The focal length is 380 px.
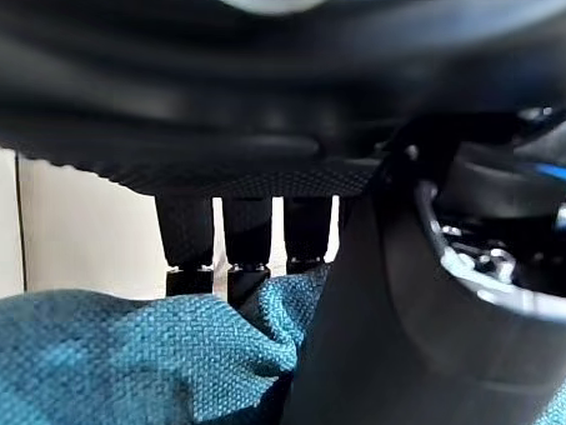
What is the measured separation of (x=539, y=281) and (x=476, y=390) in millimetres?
24

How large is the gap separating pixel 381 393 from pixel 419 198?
0.126ft

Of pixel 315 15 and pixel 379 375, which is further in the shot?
pixel 379 375

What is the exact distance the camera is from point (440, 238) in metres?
0.064

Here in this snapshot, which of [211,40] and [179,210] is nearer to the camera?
[211,40]

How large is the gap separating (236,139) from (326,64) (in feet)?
0.067

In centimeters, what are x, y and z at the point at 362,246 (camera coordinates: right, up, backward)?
(1.6, -0.7, -7.6)

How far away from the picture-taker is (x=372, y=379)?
0.072 m

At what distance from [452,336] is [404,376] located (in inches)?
0.49

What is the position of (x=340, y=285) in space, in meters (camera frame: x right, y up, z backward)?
(0.012, -0.016, -0.081)

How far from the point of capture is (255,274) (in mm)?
133

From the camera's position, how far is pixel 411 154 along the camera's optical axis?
7.5 cm

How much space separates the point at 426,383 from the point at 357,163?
0.044 m

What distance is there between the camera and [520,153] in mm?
67

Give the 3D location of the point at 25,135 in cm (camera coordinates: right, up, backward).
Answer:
(-4.3, 1.3, -6.5)

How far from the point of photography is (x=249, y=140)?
0.218 feet

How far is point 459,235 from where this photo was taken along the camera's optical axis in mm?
73

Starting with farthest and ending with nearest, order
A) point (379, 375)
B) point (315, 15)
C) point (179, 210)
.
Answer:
point (179, 210) → point (379, 375) → point (315, 15)

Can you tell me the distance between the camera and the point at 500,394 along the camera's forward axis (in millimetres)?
65

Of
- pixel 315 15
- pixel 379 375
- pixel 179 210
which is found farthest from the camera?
pixel 179 210

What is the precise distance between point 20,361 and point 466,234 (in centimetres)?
11.0

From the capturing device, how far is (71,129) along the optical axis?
0.206ft

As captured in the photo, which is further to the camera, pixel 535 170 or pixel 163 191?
pixel 163 191
